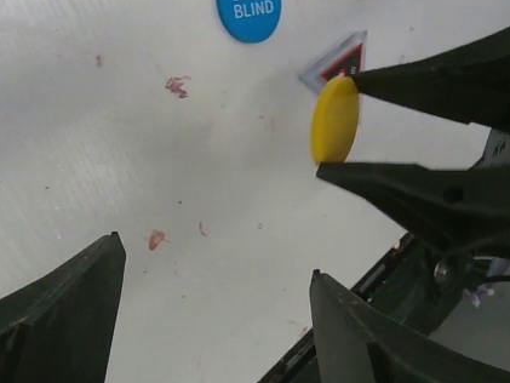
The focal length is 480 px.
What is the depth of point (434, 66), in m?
0.220
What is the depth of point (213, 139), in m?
0.305
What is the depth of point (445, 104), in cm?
24.3
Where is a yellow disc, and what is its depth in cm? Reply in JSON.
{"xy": [336, 113], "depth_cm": 24.3}
